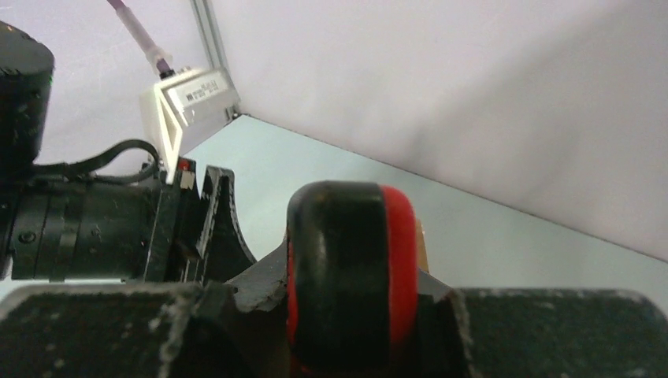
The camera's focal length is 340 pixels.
How far away does the point at (251, 109) sit from the point where this was shot (inches)? roughly 34.1 inches
Find the depth of the point at (57, 225). Report lengths in inches. roughly 6.5 inches
Estimate the distance between the camera and the point at (496, 179). Report lengths in inches. roughly 24.2 inches
